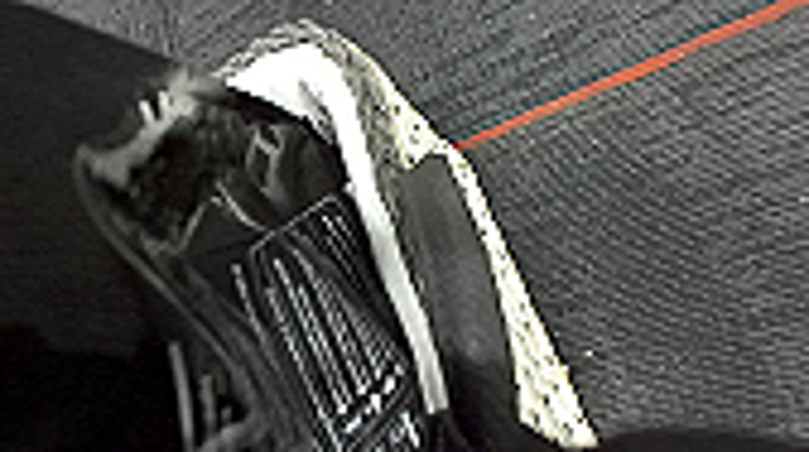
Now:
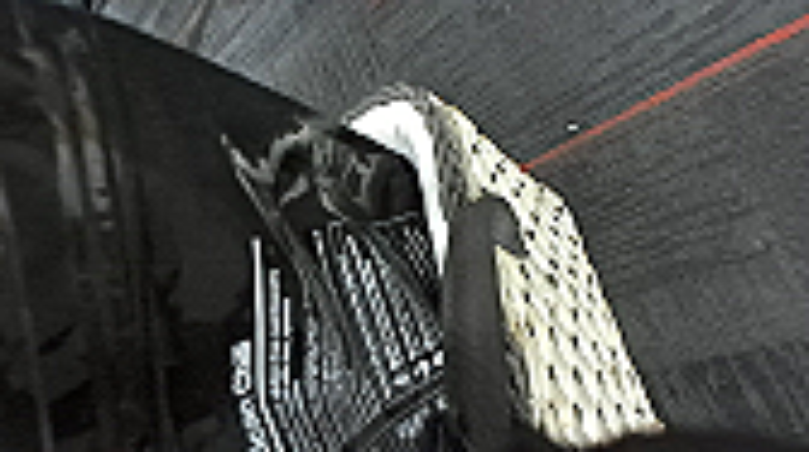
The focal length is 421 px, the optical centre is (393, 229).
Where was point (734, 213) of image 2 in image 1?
[562, 304]
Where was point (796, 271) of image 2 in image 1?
[632, 398]
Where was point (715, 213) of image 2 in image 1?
[539, 301]
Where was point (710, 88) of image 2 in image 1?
[544, 131]
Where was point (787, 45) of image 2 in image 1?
[632, 89]
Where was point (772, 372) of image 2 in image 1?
out of view
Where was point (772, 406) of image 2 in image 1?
out of view
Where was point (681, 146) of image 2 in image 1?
[506, 203]
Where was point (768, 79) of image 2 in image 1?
[609, 128]
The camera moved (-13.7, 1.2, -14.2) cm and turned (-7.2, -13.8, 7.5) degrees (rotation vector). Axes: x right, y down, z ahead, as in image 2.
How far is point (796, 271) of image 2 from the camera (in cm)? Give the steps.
In image 1: (632, 398)
Lens distortion: small
With the camera's turn undone = (632, 398) rotated by (7.2, 13.8, -7.5) degrees = (797, 322)
Shift in y = 322 - 271 = 51 px
Pixels from centre = 322 - 229 = 93 px
Depth = (focal length * move down - pixels from centre * move ahead) / shift = (421 * 1.2 - 93 * (-14.2)) / 51 = (505.2 - (-1320.6)) / 51 = 1825.8 / 51 = 35.8 cm
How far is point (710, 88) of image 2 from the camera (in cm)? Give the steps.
In image 1: (544, 131)
Lens distortion: small
With the camera's turn undone = (544, 131) rotated by (7.2, 13.8, -7.5) degrees = (661, 26)
Shift in y = 26 - 88 = -62 px
Pixels from centre = 26 - 229 = -203 px
Depth = (focal length * move down - pixels from centre * move ahead) / shift = (421 * 1.2 - (-203) * (-14.2)) / (-62) = (505.2 - 2882.6) / (-62) = -2377.4 / (-62) = 38.3 cm
